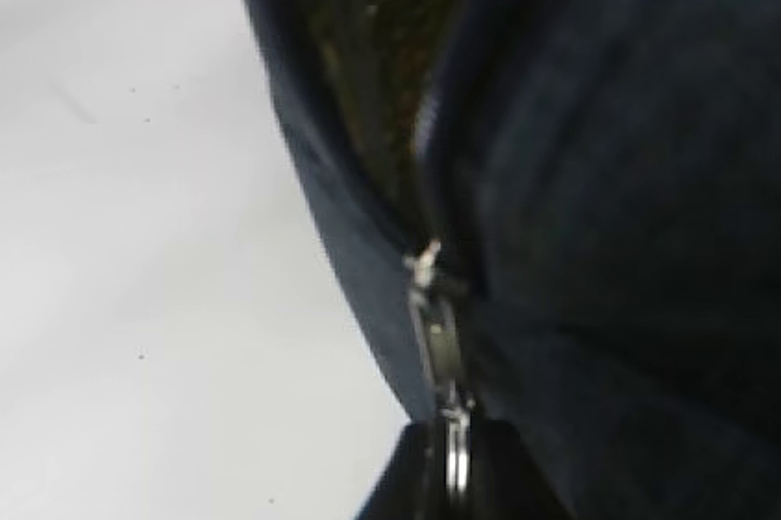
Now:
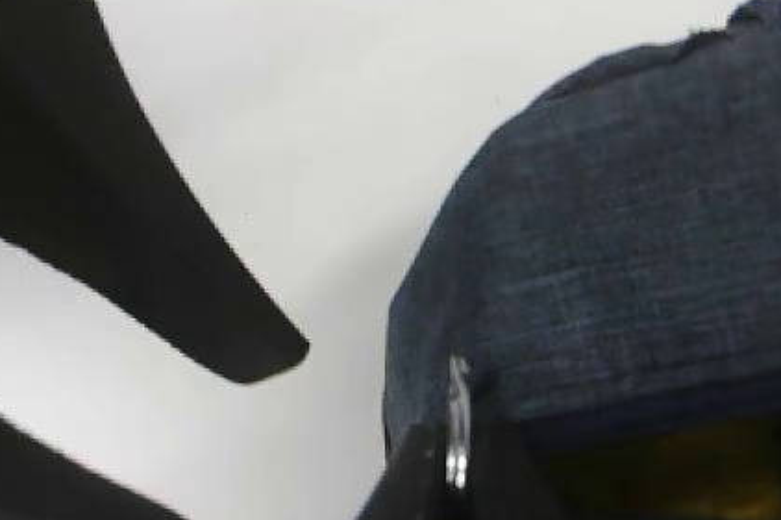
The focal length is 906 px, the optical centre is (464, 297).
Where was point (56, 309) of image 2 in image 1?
out of view
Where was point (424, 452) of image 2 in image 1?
on the gripper
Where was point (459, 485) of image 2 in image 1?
on the gripper
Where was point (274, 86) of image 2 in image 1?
out of view
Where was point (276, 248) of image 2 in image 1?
[171, 129]
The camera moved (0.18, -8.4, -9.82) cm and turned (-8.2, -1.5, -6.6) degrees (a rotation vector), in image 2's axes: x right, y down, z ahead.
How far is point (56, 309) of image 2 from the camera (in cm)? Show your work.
In image 1: out of view, so can't triangulate
Depth by eye ≈ 36.8 cm
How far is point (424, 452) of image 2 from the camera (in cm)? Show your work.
In image 1: it moves with the camera, so can't triangulate
Depth by eye ≈ 10.6 cm
